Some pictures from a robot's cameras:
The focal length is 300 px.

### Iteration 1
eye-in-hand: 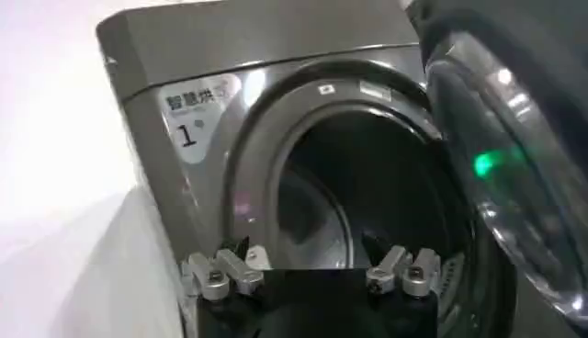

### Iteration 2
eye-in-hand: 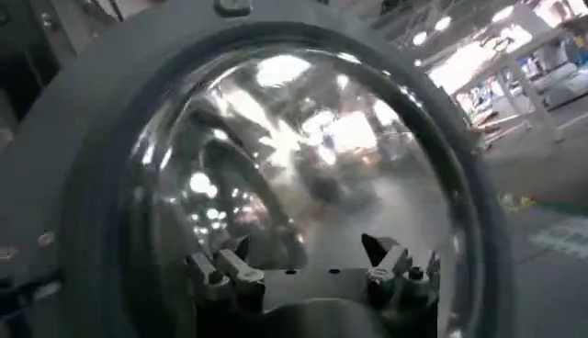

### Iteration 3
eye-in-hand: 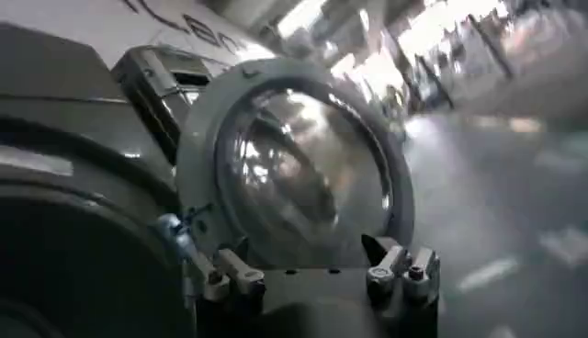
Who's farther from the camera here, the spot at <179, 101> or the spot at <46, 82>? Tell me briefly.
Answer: Farther: the spot at <179, 101>
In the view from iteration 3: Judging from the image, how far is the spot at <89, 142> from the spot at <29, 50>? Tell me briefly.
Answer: ~16.9 cm
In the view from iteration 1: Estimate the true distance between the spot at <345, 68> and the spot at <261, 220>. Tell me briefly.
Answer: Around 33.6 cm.
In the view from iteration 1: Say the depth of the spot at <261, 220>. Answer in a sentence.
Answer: Its depth is about 42.8 cm.
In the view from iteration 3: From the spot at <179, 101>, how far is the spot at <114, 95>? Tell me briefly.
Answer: About 18.2 cm.
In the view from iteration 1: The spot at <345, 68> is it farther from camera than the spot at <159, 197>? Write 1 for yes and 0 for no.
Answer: 1
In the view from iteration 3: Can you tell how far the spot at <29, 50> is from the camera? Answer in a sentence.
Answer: I'd say 44.7 cm.
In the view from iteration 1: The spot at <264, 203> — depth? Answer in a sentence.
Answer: I'd say 43.7 cm.
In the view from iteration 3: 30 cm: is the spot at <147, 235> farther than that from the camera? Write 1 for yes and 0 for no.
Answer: 1
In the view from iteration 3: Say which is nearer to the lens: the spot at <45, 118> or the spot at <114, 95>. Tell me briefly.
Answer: The spot at <45, 118>, by the look of it.
